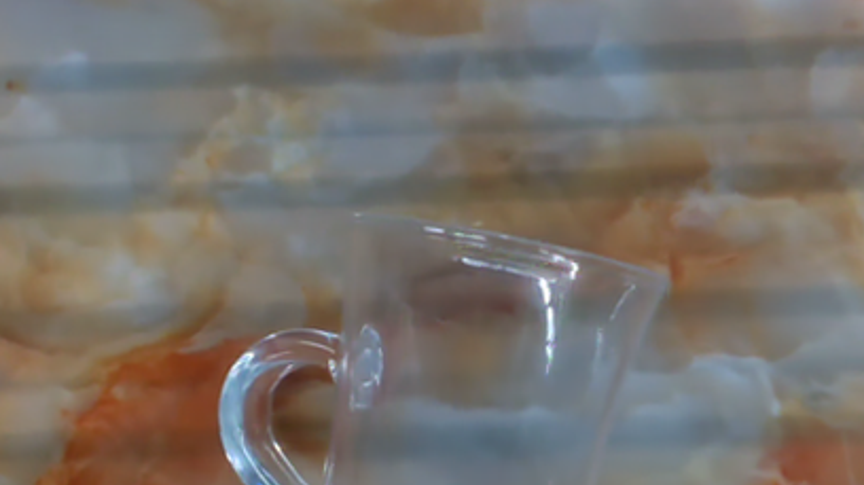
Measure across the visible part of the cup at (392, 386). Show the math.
Actual size ≈ 11.7 cm
Opposite edges: (259, 341), (600, 457)
Size in pixels = sqrt((600 - 259)^2 + (457 - 341)^2) = 360 px
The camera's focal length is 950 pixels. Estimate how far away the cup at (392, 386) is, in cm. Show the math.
Distance = focal length * actual size / size in pixels = 950 * 11.7 / 360 = 30.9 cm
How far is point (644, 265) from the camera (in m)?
0.311
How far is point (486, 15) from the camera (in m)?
0.316
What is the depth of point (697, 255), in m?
0.310
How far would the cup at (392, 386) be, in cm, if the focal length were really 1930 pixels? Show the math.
Distance = focal length * actual size / size in pixels = 1930 * 11.7 / 360 = 62.7 cm
